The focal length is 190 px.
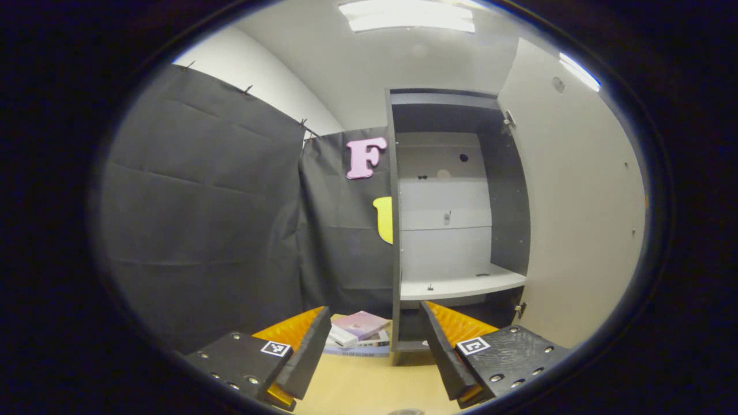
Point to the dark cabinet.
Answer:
[399, 242]

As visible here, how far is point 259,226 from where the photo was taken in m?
0.931

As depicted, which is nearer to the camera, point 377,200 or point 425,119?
point 425,119

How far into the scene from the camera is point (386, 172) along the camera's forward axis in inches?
47.82

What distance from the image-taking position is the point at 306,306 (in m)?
1.080

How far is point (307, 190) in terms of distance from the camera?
1.256 m

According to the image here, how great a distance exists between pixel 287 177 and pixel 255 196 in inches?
13.50

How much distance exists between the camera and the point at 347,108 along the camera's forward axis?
2.615 metres

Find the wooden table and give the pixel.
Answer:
(369, 380)

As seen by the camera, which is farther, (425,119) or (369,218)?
(369,218)

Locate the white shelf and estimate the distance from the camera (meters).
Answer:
[460,283], 0.456 meters

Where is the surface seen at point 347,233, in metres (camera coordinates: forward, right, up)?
(1.150, -0.134, -0.169)

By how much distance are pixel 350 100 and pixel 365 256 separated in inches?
105.05

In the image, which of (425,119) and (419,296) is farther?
(425,119)

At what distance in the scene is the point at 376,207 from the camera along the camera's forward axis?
1.163m

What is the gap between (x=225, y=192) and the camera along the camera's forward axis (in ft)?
2.381

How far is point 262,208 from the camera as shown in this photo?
96.4 cm

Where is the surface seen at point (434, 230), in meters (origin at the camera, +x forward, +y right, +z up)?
(0.708, 0.266, -0.095)

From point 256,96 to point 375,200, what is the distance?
1.191 meters

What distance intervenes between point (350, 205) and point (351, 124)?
2619mm
